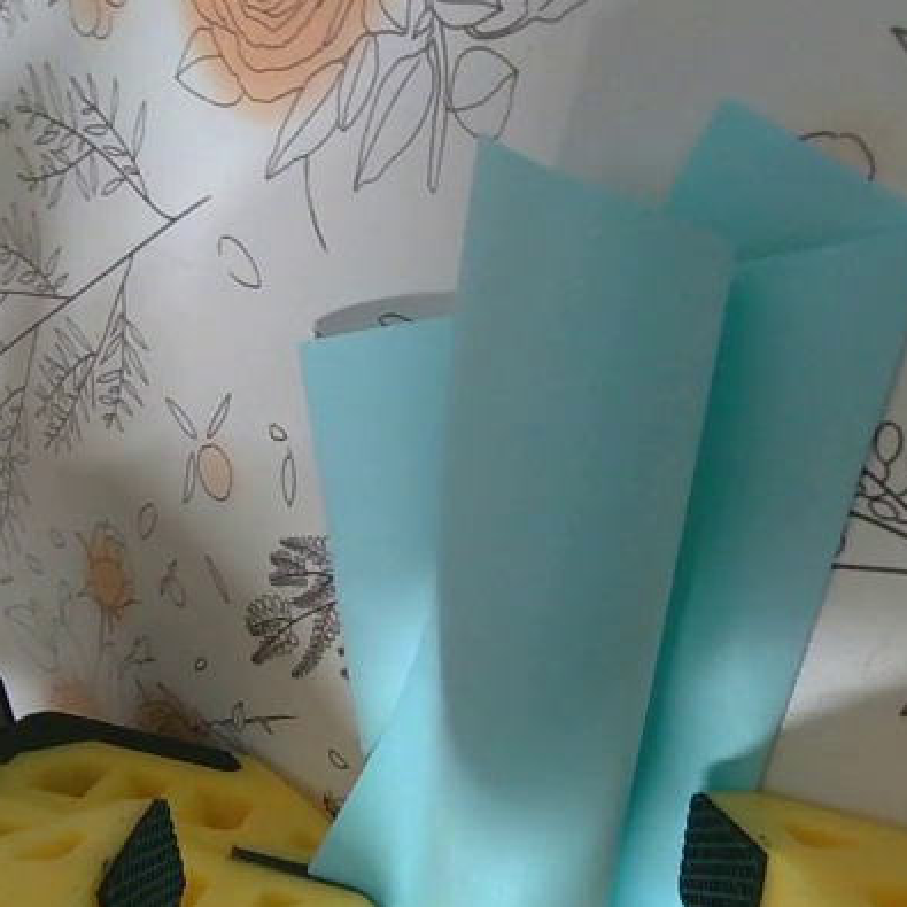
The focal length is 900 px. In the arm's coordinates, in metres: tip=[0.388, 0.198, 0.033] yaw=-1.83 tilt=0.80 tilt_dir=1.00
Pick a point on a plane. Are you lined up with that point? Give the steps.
Plane: pixel (602, 634)
Where the gripper would land, going straight down: (462, 820)
Gap right in the image ≈ 0.014 m
Gap up in the image ≈ 0.023 m
Image right, in the arm's axes = (cos(yaw), sin(yaw)) = (cos(-1.83), sin(-1.83)) = (-0.256, -0.967)
Image up, in the arm's axes = (-sin(yaw), cos(yaw)) = (0.967, -0.256)
Move = gap right × image right + gap up × image up = 0.014 × (-0.256, -0.967) + 0.023 × (0.967, -0.256) = (0.019, -0.019) m
Goal = tip + move = (0.388, 0.198) + (0.019, -0.019) = (0.407, 0.179) m
Distance to move = √(0.019² + (-0.019)²) = 0.027 m
Lined up (within 0.02 m)? 0.027 ≥ 0.02, so no
